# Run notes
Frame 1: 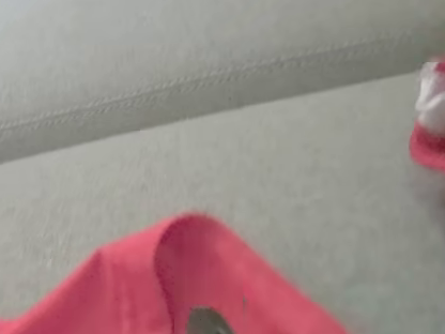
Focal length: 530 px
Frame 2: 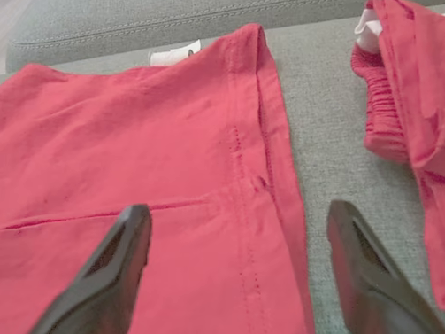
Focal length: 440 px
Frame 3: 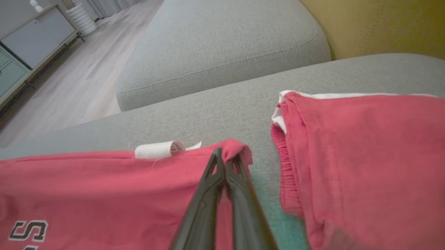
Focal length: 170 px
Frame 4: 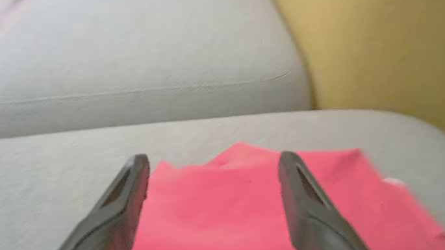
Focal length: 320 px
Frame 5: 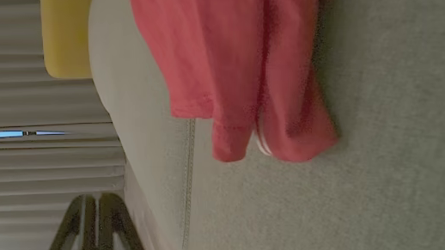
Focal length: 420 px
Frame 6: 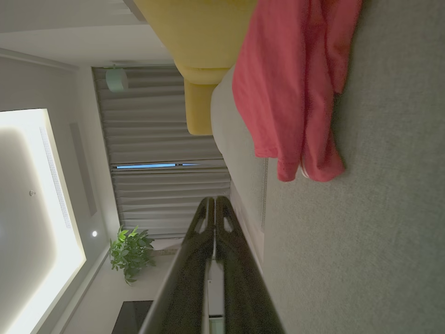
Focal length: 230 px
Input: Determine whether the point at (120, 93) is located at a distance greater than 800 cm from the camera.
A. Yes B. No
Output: B
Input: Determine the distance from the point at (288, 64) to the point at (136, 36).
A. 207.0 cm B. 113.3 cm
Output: A
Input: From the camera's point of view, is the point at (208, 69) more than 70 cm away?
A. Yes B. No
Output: A
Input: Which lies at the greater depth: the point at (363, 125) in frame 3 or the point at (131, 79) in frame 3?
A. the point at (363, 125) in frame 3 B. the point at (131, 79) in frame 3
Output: B
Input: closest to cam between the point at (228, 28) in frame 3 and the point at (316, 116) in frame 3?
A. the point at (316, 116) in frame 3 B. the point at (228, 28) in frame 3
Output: A
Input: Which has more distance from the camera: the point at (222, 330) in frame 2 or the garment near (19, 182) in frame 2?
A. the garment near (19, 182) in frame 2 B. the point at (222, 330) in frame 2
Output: A
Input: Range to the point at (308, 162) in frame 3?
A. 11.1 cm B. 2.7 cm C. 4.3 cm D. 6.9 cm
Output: A
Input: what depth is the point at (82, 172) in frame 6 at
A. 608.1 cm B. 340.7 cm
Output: B
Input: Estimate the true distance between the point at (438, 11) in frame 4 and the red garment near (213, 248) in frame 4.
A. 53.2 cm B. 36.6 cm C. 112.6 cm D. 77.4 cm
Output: B
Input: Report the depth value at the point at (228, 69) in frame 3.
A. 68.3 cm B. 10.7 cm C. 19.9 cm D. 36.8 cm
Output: D
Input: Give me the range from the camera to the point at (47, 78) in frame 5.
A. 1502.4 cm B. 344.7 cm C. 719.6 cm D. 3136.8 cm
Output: B
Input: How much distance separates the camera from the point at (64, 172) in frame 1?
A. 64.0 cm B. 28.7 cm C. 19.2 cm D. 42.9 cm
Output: B
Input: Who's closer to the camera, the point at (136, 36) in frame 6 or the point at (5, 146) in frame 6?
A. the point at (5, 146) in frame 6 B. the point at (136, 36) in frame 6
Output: B
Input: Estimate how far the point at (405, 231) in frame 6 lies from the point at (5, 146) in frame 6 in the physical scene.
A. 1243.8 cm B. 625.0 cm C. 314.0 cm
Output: C
